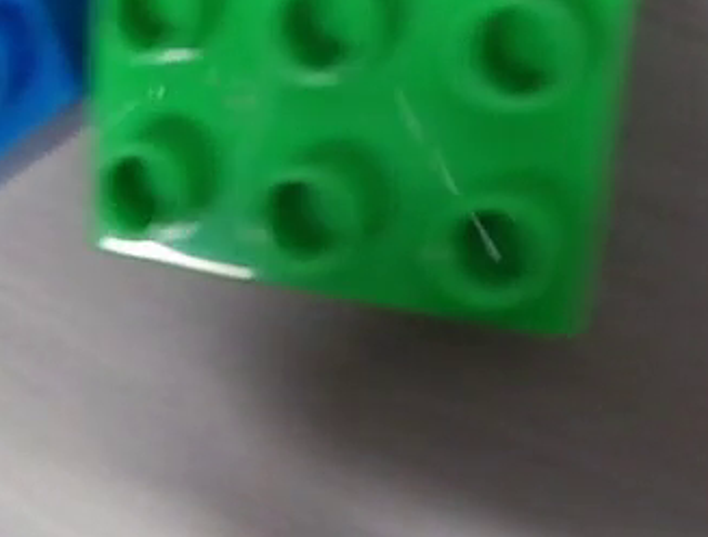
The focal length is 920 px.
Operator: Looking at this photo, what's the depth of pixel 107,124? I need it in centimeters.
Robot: 8.1 cm.
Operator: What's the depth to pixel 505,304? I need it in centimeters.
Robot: 7.5 cm.
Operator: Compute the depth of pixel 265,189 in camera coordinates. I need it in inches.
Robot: 3.0 in.
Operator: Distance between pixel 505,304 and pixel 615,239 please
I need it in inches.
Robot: 0.9 in.
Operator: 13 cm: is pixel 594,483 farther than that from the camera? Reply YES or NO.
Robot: NO.
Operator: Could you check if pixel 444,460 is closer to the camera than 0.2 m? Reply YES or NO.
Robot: YES.
